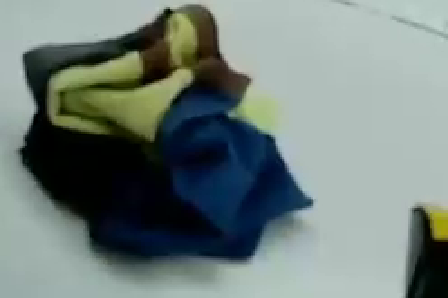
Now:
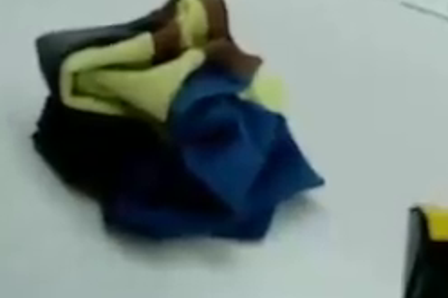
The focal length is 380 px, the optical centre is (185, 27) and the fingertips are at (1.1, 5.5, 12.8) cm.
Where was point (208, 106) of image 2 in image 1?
[196, 126]
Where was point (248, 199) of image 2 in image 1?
[236, 219]
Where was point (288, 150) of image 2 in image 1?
[277, 170]
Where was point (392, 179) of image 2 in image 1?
[384, 197]
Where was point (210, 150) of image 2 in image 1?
[198, 171]
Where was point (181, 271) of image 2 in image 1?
[170, 290]
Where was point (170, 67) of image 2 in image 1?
[159, 87]
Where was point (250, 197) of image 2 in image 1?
[238, 218]
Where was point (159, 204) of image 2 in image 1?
[147, 224]
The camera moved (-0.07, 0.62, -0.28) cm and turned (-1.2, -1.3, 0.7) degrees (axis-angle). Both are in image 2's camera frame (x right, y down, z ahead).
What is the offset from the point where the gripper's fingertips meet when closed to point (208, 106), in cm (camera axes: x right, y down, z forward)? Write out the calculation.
Same point in image 1: (196, 126)
Lens distortion: too large to triangulate
Depth by eye ≈ 20.7 cm
Right of the camera = (x − centre x) × depth ÷ focal length = (208 − 185) × 20.7 ÷ 380 = 1.3 cm
Down from the camera = (y − centre y) × depth ÷ focal length = (106 − 27) × 20.7 ÷ 380 = 4.3 cm
Offset = (right, down, depth) − fingertips = (1.3, 4.3, 20.7) − (1.1, 5.5, 12.8) = (0.2, -1.2, 7.9) cm
Between the fingers? no
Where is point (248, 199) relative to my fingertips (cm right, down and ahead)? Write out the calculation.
Same point in image 1: (236, 219)
Lens distortion: too large to triangulate
Depth by eye ≈ 19.9 cm
Right of the camera ≈ 3.6 cm
Down from the camera ≈ 9.8 cm
Offset = (right, down, depth) − fingertips = (3.6, 9.8, 19.9) − (1.1, 5.5, 12.8) = (2.5, 4.3, 7.1) cm
Between the fingers? no
